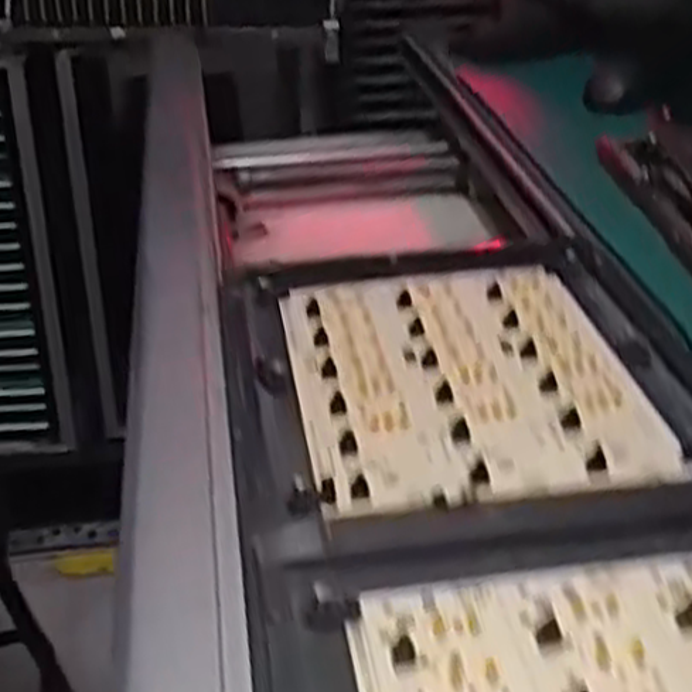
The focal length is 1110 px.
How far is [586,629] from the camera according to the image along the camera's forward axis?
41.7cm

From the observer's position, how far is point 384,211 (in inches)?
42.53

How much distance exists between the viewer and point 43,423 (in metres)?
1.519

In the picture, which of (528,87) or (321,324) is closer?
(321,324)

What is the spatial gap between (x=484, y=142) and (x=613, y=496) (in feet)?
2.029

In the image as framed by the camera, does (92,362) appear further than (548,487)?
Yes

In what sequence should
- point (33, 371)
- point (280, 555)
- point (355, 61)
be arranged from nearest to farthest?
point (280, 555)
point (33, 371)
point (355, 61)

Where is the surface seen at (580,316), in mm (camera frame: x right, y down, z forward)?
(135, -17, 639)

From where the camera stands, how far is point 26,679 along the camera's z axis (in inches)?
49.88

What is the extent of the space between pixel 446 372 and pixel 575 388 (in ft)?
0.213

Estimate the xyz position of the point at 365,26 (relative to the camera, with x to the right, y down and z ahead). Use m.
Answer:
(0.029, -0.463, 1.588)

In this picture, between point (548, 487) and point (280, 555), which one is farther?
point (548, 487)

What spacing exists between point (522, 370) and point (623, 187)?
0.272 meters

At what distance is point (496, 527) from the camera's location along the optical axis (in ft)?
1.531

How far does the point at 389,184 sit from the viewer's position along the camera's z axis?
108.8 centimetres

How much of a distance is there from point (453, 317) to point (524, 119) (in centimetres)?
42.4

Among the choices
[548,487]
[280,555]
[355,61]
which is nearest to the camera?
[280,555]

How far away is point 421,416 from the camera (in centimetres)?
54.0

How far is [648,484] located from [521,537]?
0.242ft

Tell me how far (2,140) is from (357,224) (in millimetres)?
474

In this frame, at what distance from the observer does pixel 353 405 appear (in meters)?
0.551

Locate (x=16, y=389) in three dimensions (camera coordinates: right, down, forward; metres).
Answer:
(-0.444, 0.059, 1.493)

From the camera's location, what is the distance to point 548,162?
0.964m
